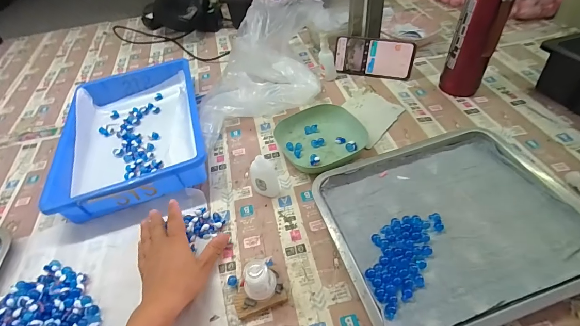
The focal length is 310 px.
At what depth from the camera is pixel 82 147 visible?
1.931ft

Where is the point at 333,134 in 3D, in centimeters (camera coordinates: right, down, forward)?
(7.8, -5.2, 56.6)

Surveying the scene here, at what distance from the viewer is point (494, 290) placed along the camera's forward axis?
0.357 m

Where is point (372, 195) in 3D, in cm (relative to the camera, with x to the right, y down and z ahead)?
(12.5, 4.9, 47.3)

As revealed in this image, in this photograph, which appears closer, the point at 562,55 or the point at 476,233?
the point at 476,233

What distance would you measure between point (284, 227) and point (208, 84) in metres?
0.441

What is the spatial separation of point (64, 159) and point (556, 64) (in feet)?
2.891

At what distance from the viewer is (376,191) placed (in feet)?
1.566

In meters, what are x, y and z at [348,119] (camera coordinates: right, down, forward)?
(0.105, -0.078, 0.567)

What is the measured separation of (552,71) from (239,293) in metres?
0.666

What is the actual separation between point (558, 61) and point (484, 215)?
0.359 m

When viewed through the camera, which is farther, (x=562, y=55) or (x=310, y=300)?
(x=562, y=55)

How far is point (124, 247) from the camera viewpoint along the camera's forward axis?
473mm

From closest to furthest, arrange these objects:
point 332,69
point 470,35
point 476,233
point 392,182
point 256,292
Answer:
point 256,292 < point 476,233 < point 392,182 < point 470,35 < point 332,69

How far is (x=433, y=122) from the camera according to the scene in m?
0.567

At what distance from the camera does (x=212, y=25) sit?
3.037 ft

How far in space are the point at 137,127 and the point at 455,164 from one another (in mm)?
592

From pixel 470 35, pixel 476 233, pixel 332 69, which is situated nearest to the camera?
pixel 476 233

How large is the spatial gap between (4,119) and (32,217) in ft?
1.177

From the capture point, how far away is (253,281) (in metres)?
0.351

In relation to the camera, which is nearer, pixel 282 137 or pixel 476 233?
pixel 476 233

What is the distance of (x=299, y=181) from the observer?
509mm

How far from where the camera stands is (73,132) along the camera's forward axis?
0.586m
